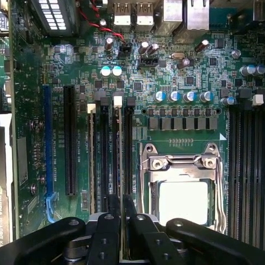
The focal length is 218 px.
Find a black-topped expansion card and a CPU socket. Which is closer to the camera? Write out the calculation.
Black-topped expansion card: pixel (2, 182), depth ≈ 11.5 cm
CPU socket: pixel (181, 193), depth ≈ 18.5 cm
Comparison: 11.5 < 18.5
Closer: black-topped expansion card
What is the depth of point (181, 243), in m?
0.096
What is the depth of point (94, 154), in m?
0.185
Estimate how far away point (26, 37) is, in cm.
13.2
